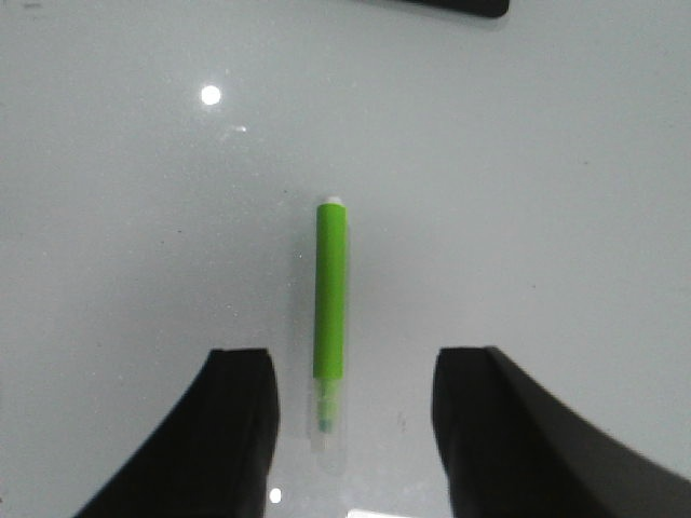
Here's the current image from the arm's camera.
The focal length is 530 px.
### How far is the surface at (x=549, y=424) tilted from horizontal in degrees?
65

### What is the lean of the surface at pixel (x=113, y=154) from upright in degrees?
90

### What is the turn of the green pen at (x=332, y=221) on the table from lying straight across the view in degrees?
90

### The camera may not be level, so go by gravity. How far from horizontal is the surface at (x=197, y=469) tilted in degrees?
60

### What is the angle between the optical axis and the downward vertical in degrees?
13

